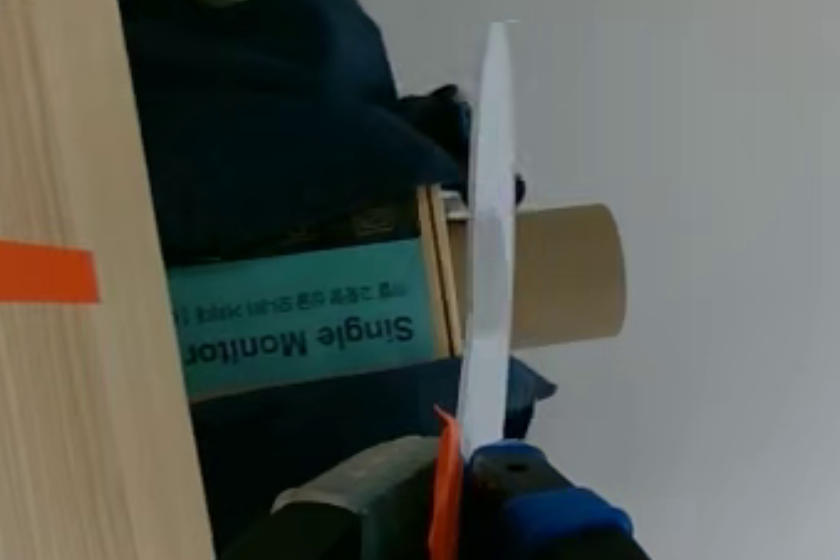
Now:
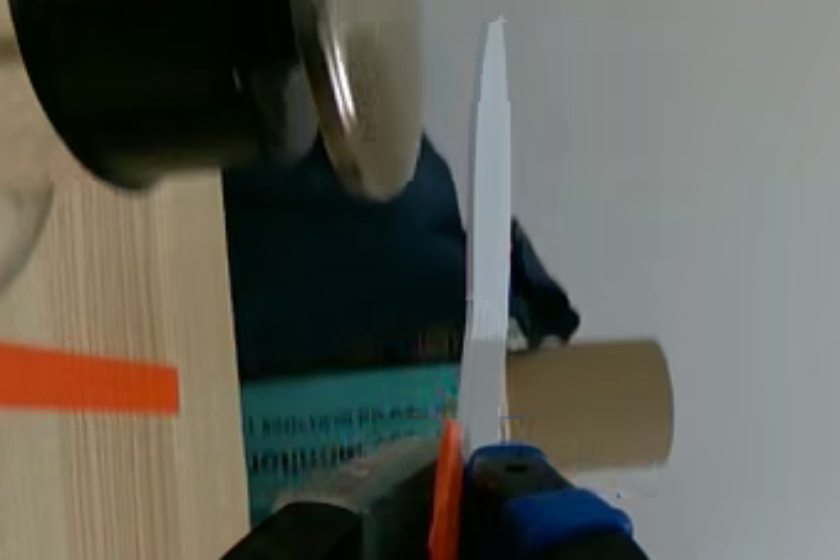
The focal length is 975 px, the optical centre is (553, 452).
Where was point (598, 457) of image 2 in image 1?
[546, 333]
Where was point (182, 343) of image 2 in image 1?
[94, 221]
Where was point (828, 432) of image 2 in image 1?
[790, 300]
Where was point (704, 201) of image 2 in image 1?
[656, 61]
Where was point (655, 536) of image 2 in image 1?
[620, 414]
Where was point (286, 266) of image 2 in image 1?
[206, 140]
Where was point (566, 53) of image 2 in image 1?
out of view
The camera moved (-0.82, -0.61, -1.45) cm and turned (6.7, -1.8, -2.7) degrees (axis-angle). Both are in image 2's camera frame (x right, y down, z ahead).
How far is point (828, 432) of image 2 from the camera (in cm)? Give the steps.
Same point in image 1: (790, 300)
Lens distortion: small
Without the rotation = (790, 300) rotated by (-6.7, 1.8, 2.7) degrees = (824, 426)
Parallax in y = 426 - 432 = -6 px, too small to triangulate
Depth by eye ≈ 119.2 cm
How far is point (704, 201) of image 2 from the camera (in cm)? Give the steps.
Same point in image 1: (656, 61)
Lens distortion: small
Without the rotation = (656, 61) rotated by (-6.7, 1.8, 2.7) degrees = (698, 192)
Parallax in y = 192 - 201 = -9 px, too small to triangulate
Depth by eye ≈ 97.5 cm
